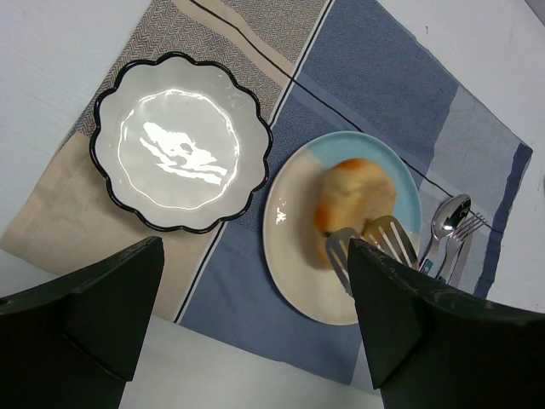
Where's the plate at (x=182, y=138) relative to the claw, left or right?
Left
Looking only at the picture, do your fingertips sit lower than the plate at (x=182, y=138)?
Yes
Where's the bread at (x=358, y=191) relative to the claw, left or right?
Right
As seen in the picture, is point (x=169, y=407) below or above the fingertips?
Below
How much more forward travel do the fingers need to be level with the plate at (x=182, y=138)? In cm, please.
14.9 centimetres
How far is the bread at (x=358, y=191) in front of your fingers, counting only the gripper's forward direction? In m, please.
0.116 metres
